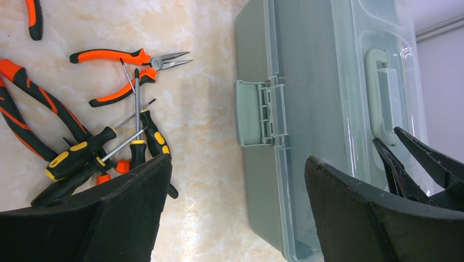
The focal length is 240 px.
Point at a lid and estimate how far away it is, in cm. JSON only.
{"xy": [338, 93], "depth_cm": 27.3}
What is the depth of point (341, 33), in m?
0.27
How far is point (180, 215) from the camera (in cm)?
35.6
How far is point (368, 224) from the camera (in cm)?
7.6
